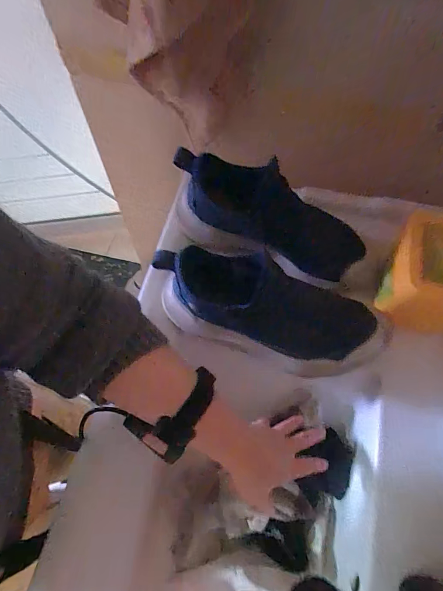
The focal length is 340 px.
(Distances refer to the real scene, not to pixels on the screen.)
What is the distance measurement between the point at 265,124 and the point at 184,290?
0.959 feet

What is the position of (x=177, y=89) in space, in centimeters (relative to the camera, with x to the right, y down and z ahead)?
(-6.2, -29.2, 51.9)

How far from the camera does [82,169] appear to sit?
1.23 metres

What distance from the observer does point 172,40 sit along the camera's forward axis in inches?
16.85

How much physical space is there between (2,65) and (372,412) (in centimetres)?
104.9

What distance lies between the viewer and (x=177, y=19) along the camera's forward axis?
386 millimetres

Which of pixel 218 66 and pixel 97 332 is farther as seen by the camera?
pixel 218 66

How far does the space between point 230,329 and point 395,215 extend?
1.021 ft

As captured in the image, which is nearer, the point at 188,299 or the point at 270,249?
the point at 188,299

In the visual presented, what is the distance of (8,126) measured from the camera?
106.1 centimetres

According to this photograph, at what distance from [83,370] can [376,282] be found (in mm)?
374

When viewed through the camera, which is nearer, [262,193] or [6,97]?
[262,193]

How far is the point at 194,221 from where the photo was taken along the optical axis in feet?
1.61

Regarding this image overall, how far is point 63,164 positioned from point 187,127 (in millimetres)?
796

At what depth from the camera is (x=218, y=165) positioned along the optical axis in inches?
17.51

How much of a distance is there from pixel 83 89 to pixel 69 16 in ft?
0.52

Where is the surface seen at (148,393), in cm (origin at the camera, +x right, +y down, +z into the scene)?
(-6.5, 8.8, 29.3)

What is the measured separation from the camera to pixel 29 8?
585 mm

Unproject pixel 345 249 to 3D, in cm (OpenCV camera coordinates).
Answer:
(17.5, -6.2, 48.9)

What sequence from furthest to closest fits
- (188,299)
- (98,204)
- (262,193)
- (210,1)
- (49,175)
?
(98,204) → (49,175) → (262,193) → (188,299) → (210,1)

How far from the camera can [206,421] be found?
0.34 m

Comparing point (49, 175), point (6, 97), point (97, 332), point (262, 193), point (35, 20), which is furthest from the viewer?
point (49, 175)

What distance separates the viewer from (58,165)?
1.19 meters
